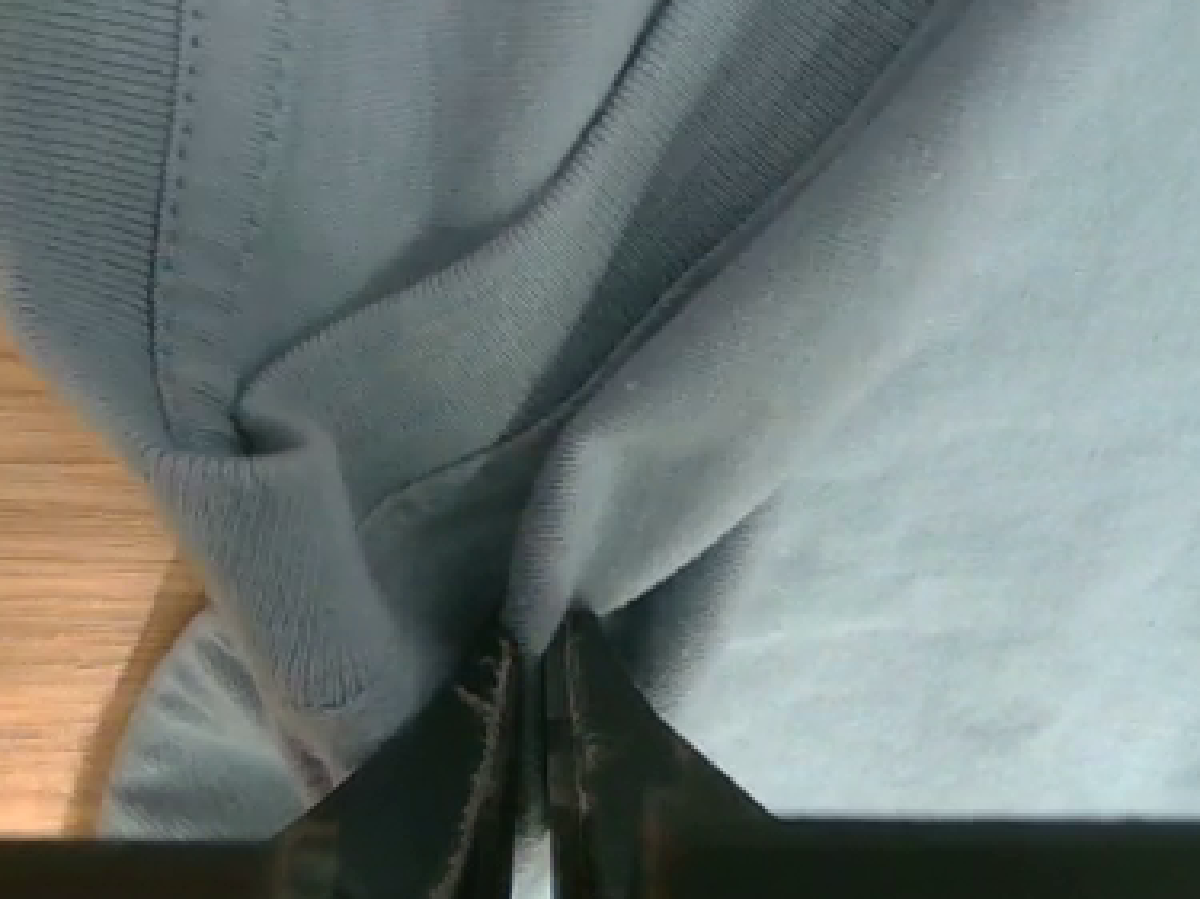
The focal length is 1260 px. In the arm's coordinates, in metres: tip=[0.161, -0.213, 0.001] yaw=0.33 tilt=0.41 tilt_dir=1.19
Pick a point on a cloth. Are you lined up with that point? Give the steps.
Cloth: at (916, 212)
Where the gripper would land: (535, 639)
Gap right in the picture: about 0.040 m
Gap up in the picture: about 0.050 m
Picture right, in the arm's axes = (cos(yaw), sin(yaw)) = (cos(0.33), sin(0.33)) = (0.946, 0.324)
Picture up, in the arm's axes = (-sin(yaw), cos(yaw)) = (-0.324, 0.946)
Move = gap right * picture right + gap up * picture up = 0.040 * (0.946, 0.324) + 0.050 * (-0.324, 0.946) = (0.022, 0.060) m
Target = tip + move = (0.161, -0.213) + (0.022, 0.060) = (0.183, -0.153) m
Length of the move = sqrt(0.022^2 + 0.060^2) = 0.064 m
Lined up (within 0.02 m)? 0.064 >= 0.02, so no
